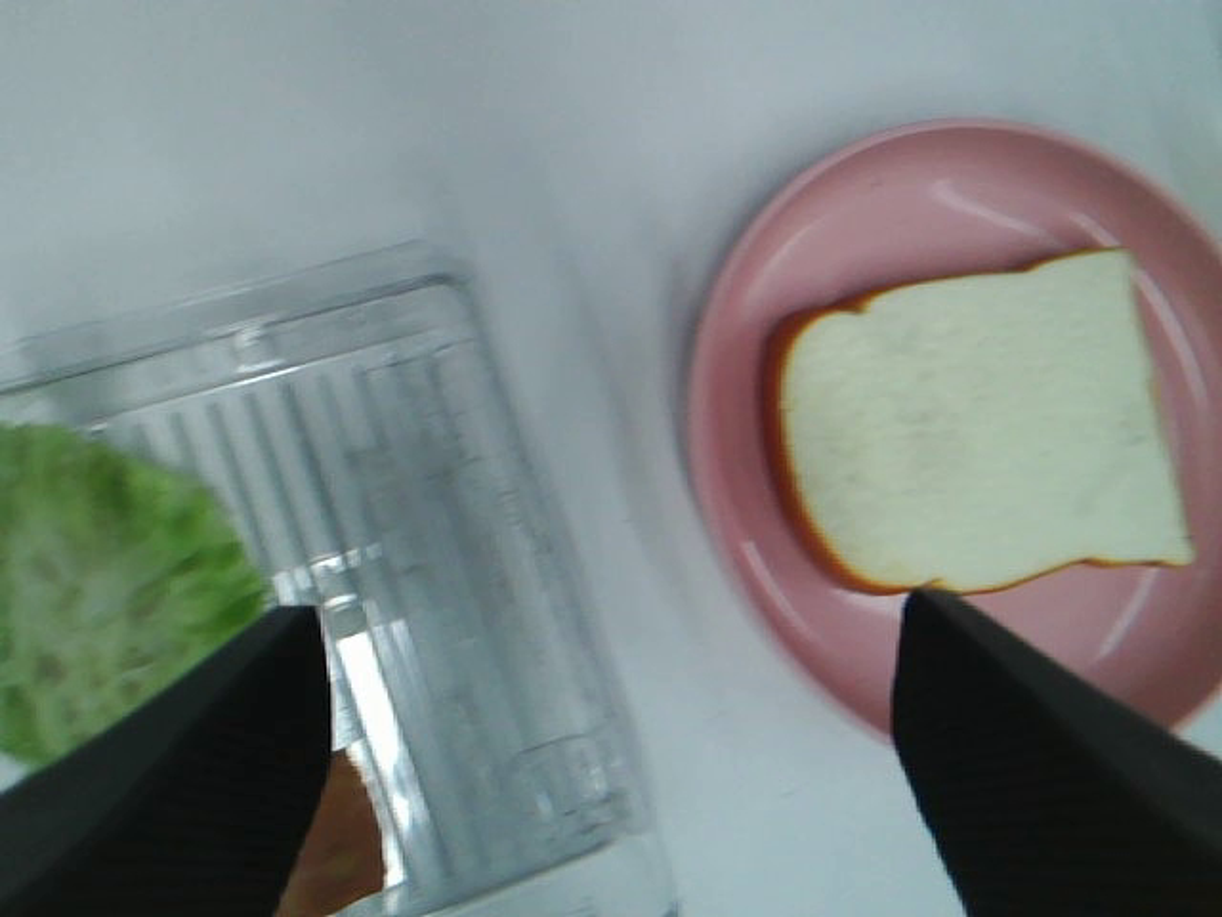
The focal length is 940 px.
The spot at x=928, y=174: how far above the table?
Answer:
roughly 1.5 cm
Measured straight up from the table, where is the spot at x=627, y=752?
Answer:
roughly 0.0 cm
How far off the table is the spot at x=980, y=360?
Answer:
roughly 2.9 cm
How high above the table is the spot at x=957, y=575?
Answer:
roughly 2.5 cm
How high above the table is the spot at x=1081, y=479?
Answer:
roughly 2.9 cm
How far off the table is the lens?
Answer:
roughly 30.3 cm
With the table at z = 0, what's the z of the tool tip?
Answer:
roughly 18.2 cm
